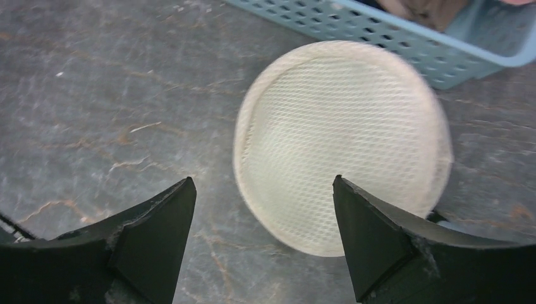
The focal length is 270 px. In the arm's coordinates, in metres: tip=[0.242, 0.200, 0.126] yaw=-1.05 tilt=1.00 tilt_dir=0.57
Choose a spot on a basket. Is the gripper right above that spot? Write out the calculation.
Basket: at (452, 63)
Spot straight below the gripper: (273, 183)
Error right in the image ~ 0.136 m
Error up in the image ~ 0.088 m
Image right, in the arm's axes = (cos(yaw), sin(yaw)) = (cos(-1.05), sin(-1.05)) = (0.498, -0.867)
Image up, in the arm's axes = (-sin(yaw), cos(yaw)) = (0.867, 0.498)
Move = error right * image right + error up * image up = 0.136 * (0.498, -0.867) + 0.088 * (0.867, 0.498) = (0.144, -0.074) m
Goal = tip + move = (0.242, 0.200) + (0.144, -0.074) = (0.386, 0.126) m
Length of the move = sqrt(0.144**2 + (-0.074)**2) = 0.162 m
Lined up (within 0.02 m)? 0.162 >= 0.02, so no
